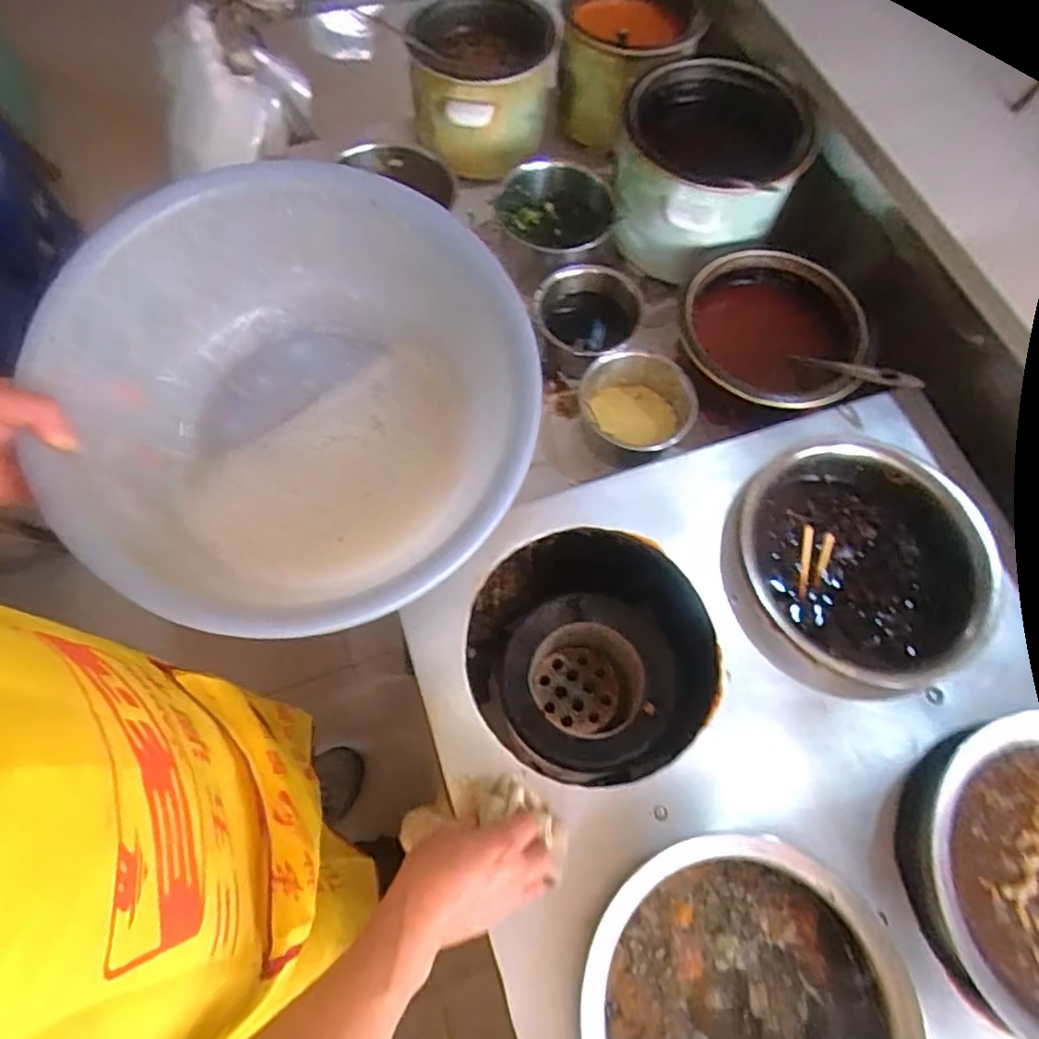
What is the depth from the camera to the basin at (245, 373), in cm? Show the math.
Edge pixels: (13, 379), (541, 379)
Physical size parallel to the image plane ~ 40.9 cm
Size in pixels = 541 - 13 = 528 px
Focal length ~ 640 px
Depth = focal length * physical size / size in pixels = 640 * 40.9 / 528 = 49.6 cm
